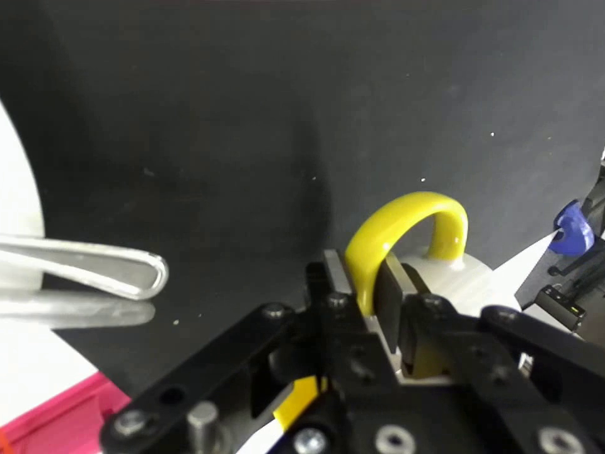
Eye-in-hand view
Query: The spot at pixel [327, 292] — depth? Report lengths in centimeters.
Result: 13.4 centimeters
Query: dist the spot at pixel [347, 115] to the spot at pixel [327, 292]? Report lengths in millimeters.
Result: 103 millimeters
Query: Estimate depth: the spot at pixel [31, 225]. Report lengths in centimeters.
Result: 12.8 centimeters
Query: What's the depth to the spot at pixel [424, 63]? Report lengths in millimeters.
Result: 214 millimeters
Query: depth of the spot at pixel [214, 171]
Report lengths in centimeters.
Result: 18.2 centimeters
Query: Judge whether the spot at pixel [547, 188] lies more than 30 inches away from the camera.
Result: No
